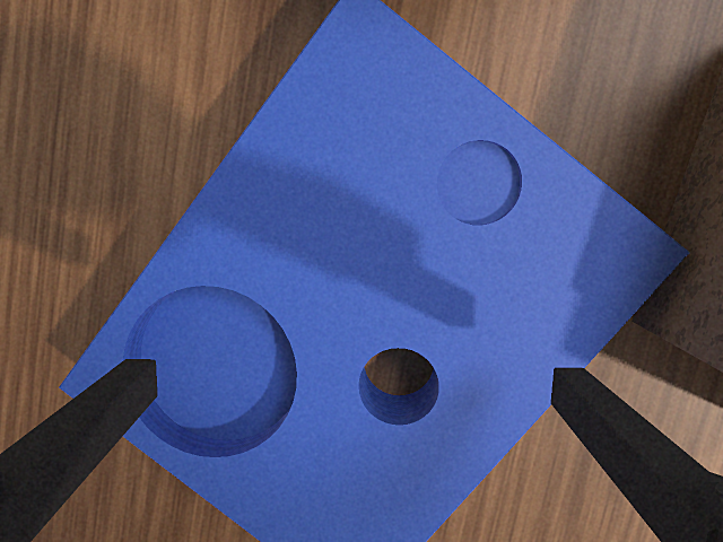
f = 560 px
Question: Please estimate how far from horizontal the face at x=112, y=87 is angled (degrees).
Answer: 0 deg

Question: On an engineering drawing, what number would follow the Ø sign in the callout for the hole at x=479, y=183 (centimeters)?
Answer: 2.3 centimetres

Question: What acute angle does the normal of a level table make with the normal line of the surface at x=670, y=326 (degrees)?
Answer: 90 deg

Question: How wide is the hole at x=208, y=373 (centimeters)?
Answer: 5.3 centimetres

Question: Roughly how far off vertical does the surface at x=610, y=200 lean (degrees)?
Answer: 90 deg

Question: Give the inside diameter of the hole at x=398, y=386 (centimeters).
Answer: 2.4 centimetres

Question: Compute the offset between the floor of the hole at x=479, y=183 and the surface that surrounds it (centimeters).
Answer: 0.3 centimetres

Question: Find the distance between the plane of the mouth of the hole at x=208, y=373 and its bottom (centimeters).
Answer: 1.2 centimetres

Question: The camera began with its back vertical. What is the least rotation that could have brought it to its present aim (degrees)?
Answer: 81 deg

